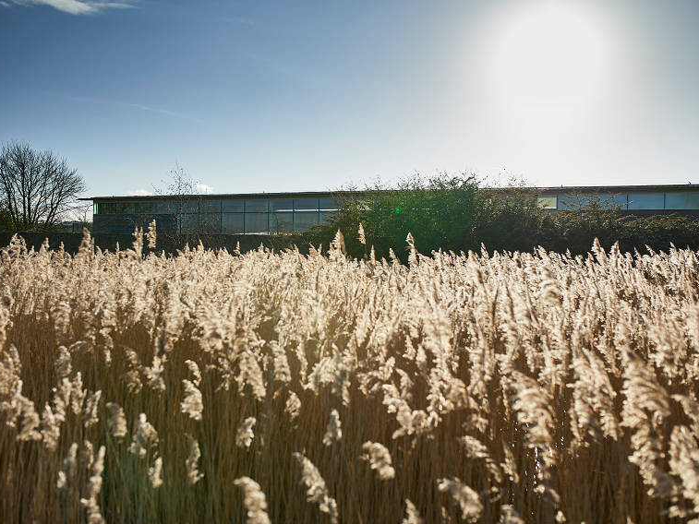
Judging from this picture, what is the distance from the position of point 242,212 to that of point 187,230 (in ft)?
52.3

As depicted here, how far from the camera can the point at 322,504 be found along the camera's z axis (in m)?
1.21

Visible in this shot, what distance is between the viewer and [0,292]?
12.6ft

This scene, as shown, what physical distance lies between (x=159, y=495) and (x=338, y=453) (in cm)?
90

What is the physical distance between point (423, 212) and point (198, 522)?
11836mm

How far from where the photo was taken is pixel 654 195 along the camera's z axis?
99.0ft

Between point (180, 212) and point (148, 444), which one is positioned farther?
point (180, 212)

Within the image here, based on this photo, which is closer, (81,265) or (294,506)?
(294,506)

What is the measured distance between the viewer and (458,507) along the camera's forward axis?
1921 mm

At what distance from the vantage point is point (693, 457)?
1011 mm

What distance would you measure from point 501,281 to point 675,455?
2.07 meters

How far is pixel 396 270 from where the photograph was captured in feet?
17.2

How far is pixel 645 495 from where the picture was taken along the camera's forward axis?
1670 millimetres

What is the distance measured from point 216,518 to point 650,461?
146 cm

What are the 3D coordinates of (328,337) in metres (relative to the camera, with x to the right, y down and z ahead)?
(-0.10, 0.35, 2.42)

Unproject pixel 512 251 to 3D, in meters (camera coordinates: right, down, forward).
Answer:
(4.16, -0.27, 13.11)

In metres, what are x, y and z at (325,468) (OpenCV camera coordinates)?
(-0.10, 0.84, 2.08)

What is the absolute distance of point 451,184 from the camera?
46.7ft

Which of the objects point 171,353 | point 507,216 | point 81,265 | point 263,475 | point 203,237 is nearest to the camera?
point 263,475

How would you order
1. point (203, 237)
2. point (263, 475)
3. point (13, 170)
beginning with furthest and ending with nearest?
1. point (13, 170)
2. point (203, 237)
3. point (263, 475)

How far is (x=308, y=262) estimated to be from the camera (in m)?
5.54

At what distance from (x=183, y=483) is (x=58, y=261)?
478 cm

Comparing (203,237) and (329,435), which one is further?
(203,237)
